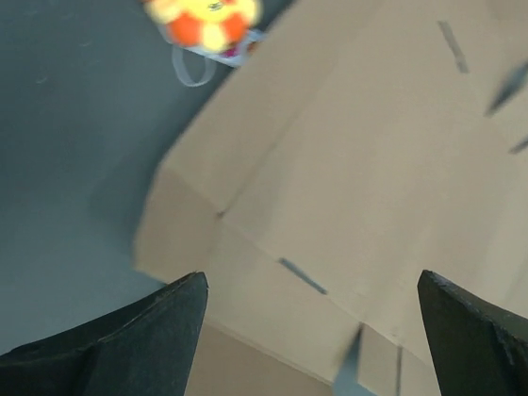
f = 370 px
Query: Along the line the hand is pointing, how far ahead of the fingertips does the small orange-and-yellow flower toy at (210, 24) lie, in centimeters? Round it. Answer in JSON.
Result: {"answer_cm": 14}
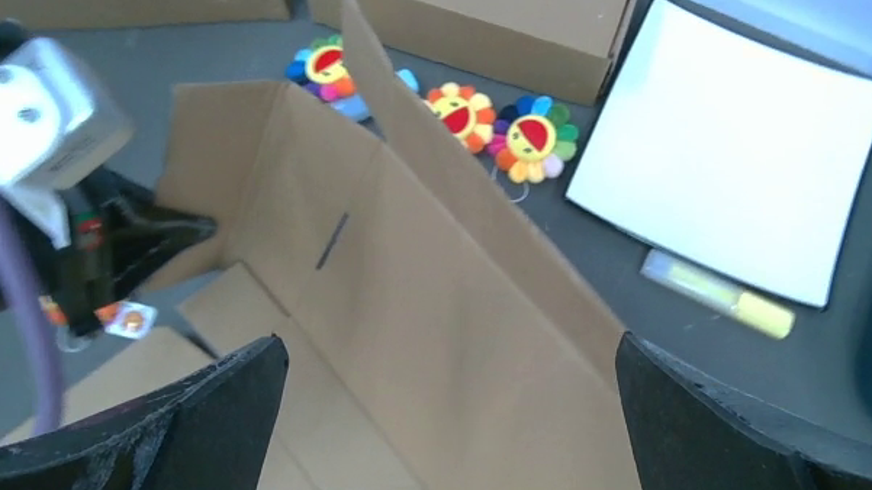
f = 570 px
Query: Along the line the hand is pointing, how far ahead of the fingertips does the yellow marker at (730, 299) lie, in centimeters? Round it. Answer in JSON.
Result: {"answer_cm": 18}
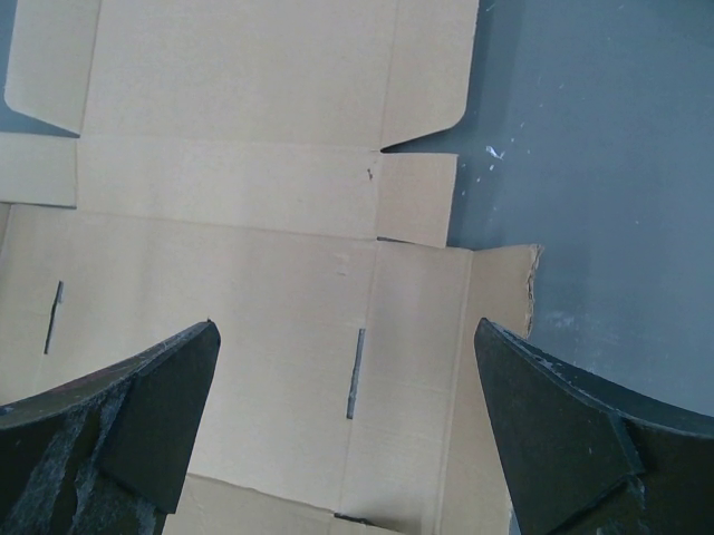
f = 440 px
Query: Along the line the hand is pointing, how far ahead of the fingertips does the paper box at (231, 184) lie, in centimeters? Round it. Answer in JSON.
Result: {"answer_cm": 18}
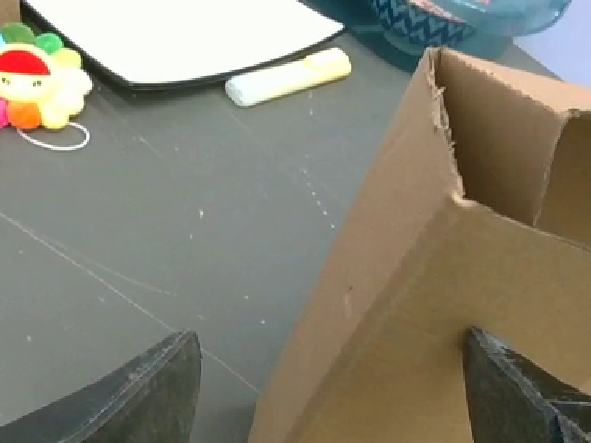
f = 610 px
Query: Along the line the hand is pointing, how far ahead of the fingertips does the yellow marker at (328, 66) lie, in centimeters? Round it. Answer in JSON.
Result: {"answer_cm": 34}
